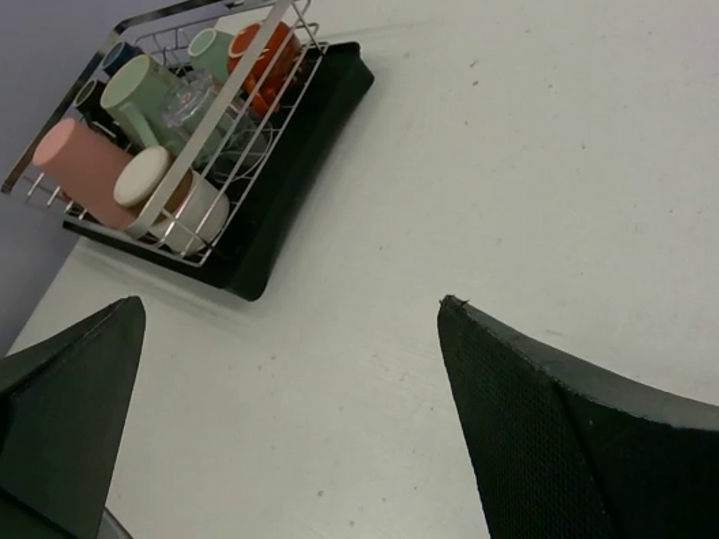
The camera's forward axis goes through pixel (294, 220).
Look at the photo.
1. Where does the green mug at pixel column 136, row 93 lie, in m, relative to the point between the gripper's closed fingertips? Use camera axes x right, y down, z forward.
(-0.156, -0.145, 0.385)
2. How far is the orange cup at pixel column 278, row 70 from the closed-fingertip point along each camera axis (x right, y down, z forward)? Report x, y, z in m, measured from the fingertips.
(-0.014, -0.169, 0.388)
3. Work out the vector from the gripper's fingertips to the pink tumbler, giving x, y, z in m along the camera axes x right, y down, z forward.
(-0.213, -0.082, 0.368)
